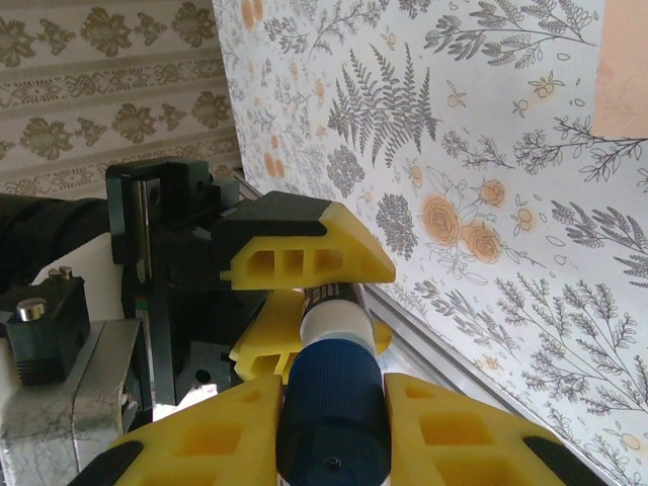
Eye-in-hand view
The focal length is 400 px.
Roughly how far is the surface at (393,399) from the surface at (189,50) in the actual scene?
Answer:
It's about 747 millimetres.
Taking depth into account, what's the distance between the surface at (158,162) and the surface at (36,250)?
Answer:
Around 62 millimetres, point to point.
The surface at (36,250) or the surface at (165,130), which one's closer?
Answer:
Closer: the surface at (36,250)
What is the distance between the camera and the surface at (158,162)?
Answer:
146 millimetres, roughly.
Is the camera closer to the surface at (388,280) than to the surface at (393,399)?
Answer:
nope
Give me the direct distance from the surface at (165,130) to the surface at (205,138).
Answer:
It comes to 72 millimetres.
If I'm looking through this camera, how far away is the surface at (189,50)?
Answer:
The depth is 680 millimetres.
